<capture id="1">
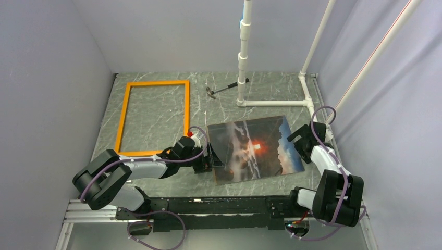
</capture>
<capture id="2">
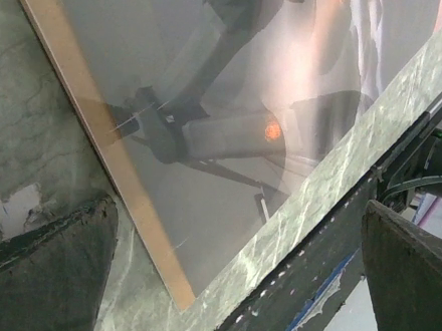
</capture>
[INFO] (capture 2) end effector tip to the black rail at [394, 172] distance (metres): 0.261
